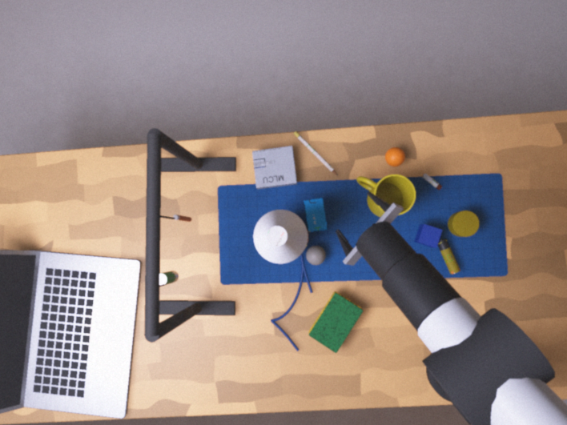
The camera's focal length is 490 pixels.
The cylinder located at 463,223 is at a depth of 977 millimetres.
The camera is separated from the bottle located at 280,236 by 721 millimetres.
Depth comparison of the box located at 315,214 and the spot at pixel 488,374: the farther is the box located at 315,214.
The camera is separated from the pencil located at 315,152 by 1033 millimetres.
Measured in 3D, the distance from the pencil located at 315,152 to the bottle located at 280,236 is 358 millimetres.
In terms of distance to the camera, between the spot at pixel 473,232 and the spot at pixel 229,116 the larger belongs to the spot at pixel 229,116.
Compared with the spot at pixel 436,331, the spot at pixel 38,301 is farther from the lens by 513 millimetres.
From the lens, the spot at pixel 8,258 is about 991 millimetres away.
